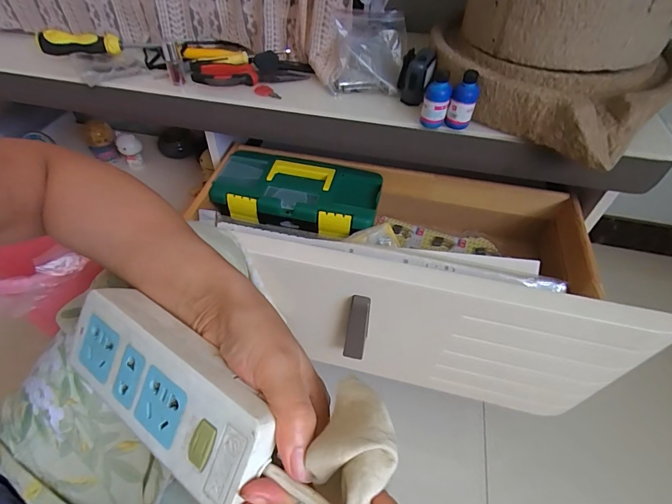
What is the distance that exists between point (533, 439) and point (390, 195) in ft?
3.426

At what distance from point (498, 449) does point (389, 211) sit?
3.446ft

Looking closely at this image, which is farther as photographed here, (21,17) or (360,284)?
(21,17)

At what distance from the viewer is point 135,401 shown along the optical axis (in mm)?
208

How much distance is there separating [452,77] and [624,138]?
0.624 ft

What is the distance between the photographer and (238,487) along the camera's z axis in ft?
0.560

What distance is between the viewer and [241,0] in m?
0.501

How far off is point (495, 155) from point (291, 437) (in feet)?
1.387

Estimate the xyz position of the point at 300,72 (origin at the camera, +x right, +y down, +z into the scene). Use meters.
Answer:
(-0.053, -0.256, 0.534)

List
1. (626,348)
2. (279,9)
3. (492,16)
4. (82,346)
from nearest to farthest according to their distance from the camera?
(82,346)
(626,348)
(492,16)
(279,9)

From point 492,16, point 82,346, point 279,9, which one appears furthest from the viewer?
point 279,9

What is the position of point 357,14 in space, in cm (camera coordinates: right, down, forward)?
(2.6, -30.9, 49.3)

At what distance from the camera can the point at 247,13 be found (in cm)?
51.8

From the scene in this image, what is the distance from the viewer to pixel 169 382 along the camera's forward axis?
0.646 feet

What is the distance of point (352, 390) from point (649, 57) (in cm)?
48.5

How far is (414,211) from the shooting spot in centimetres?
64.5

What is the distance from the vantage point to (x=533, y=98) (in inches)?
15.95

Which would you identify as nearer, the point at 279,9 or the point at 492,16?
the point at 492,16

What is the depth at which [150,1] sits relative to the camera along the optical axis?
0.523 m

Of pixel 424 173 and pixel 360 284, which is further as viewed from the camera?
pixel 424 173

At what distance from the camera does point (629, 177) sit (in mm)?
448

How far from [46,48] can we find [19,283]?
32.6 cm

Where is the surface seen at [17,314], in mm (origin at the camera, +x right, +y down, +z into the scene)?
(-439, 86, 485)
